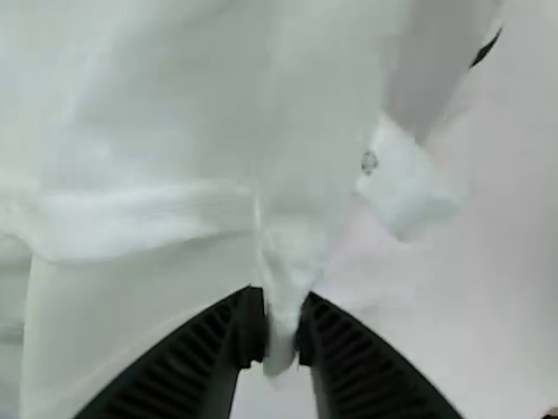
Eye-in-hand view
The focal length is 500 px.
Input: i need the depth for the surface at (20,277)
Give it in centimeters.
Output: 18.6
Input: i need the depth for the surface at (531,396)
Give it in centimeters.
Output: 19.8
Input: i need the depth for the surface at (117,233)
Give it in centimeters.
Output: 17.0
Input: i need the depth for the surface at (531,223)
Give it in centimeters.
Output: 17.5
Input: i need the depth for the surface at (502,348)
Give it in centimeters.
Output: 19.2
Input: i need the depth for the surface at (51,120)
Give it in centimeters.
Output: 16.5
